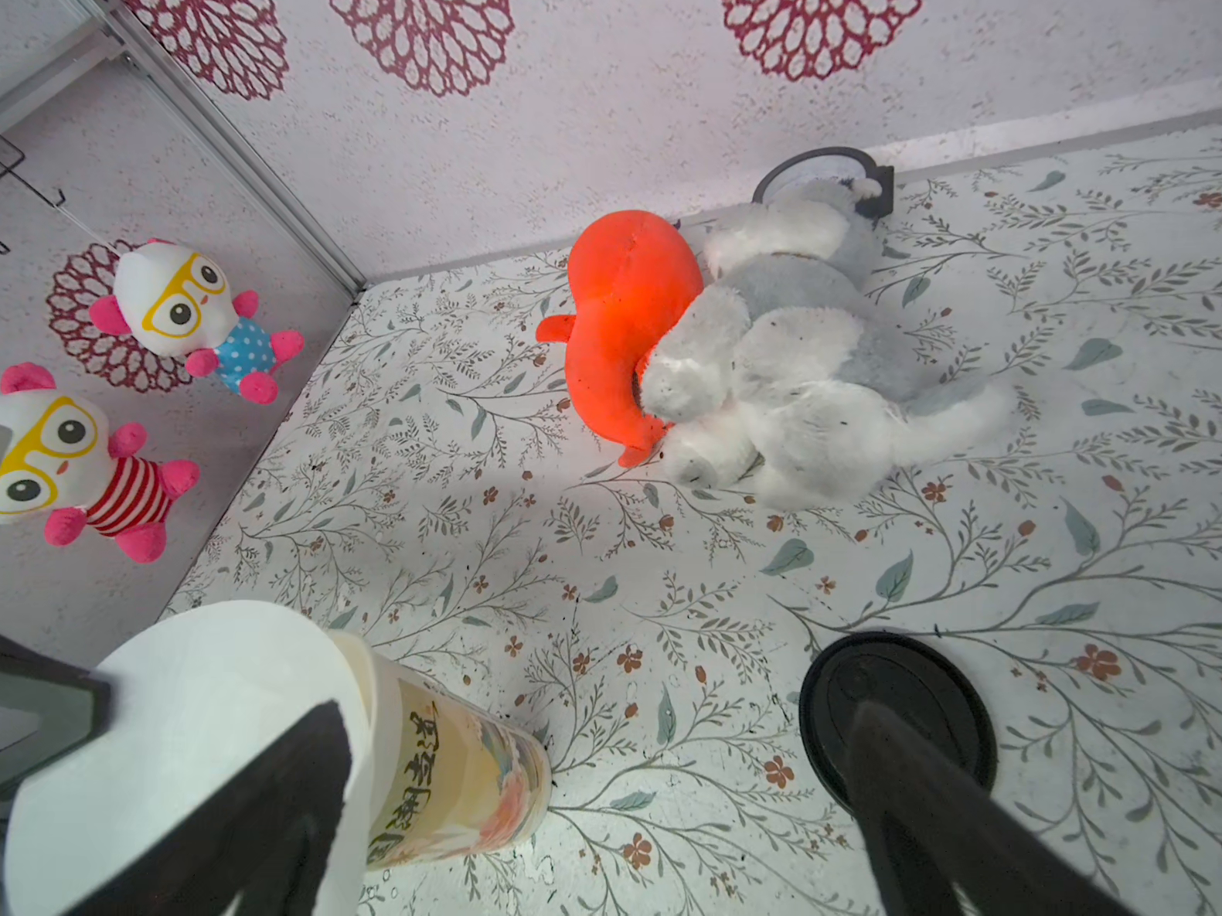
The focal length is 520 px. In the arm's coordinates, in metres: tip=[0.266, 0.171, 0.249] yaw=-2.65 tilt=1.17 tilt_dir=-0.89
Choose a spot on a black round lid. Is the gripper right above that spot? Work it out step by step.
Black round lid: pixel (892, 669)
Spot straight below the gripper: (800, 835)
Gap right in the picture ≈ 0.066 m
Gap up in the picture ≈ 0.068 m
Picture right, in the arm's axes = (cos(yaw), sin(yaw)) = (cos(-2.65), sin(-2.65)) = (-0.882, -0.472)
Picture up, in the arm's axes = (-sin(yaw), cos(yaw)) = (0.472, -0.882)
Move = gap right × picture right + gap up × picture up = 0.066 × (-0.882, -0.472) + 0.068 × (0.472, -0.882) = (-0.026, -0.091) m
Goal = tip + move = (0.266, 0.171) + (-0.026, -0.091) = (0.240, 0.080) m
Length of the move = √((-0.026)² + (-0.091)²) = 0.095 m
Lined up (within 0.02 m)? 0.095 ≥ 0.02, so no
